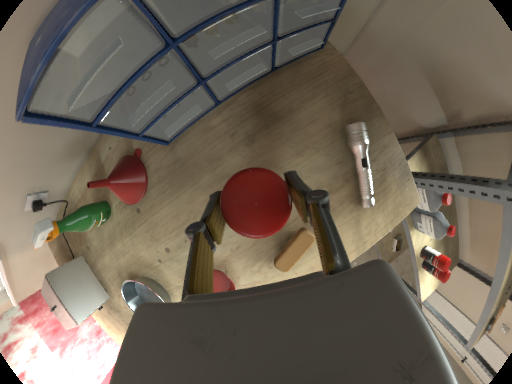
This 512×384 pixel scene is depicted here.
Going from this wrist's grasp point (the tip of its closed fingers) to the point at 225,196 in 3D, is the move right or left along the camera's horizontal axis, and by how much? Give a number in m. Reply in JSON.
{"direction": "left", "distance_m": 0.026}

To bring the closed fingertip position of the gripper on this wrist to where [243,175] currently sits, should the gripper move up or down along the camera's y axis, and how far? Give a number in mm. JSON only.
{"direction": "up", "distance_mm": 21}

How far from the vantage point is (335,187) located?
13.00 inches

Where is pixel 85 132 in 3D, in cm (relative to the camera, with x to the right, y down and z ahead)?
(-41.1, -14.3, 28.5)

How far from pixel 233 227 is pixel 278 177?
0.192 feet

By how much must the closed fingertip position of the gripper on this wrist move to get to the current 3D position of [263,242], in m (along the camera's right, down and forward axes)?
(0.015, 0.093, 0.179)

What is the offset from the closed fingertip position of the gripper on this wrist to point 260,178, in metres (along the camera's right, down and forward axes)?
(0.004, -0.018, -0.021)

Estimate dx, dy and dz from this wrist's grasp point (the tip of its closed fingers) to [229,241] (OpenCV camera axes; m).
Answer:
(-0.053, 0.092, 0.183)

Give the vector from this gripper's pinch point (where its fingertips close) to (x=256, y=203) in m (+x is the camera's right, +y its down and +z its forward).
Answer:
(0.001, 0.003, -0.019)

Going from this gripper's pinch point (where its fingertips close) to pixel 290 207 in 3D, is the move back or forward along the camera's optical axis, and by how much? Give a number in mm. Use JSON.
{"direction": "back", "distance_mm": 19}

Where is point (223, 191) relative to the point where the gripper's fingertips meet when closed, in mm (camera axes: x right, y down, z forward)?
(-28, -8, -18)

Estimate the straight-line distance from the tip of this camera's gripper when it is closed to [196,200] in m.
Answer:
0.212

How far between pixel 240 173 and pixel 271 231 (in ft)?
0.186

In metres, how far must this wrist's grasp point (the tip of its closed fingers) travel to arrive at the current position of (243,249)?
0.215

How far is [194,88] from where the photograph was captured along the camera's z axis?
0.222m

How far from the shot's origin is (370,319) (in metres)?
0.030

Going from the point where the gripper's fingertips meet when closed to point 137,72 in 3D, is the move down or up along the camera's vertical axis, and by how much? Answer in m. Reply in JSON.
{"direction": "up", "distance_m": 0.128}

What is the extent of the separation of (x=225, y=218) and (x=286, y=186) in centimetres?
6.0

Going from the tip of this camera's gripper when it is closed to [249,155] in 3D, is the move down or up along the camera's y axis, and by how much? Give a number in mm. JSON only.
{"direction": "up", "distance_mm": 75}

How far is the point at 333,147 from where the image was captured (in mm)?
321
